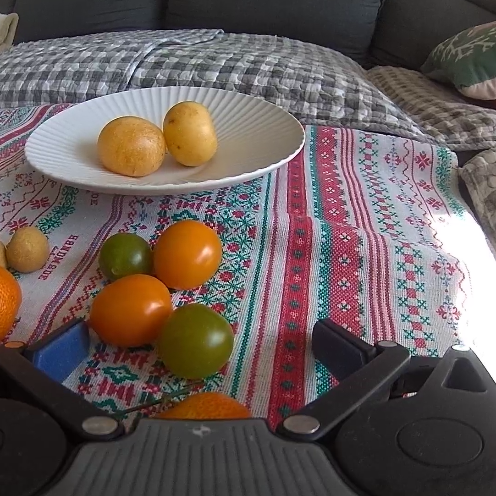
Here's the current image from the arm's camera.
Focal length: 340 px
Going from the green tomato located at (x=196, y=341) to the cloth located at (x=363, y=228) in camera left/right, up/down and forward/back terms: 4.0 in right, 1.8 in up and 2.7 in forward.
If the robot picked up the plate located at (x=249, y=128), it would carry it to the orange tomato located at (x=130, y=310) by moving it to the left in the frame.
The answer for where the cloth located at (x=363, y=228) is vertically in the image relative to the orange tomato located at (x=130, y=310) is up.
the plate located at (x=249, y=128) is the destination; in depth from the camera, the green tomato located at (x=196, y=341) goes farther
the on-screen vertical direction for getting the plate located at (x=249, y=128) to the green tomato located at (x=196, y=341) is down
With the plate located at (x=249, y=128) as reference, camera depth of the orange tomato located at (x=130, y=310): closer.
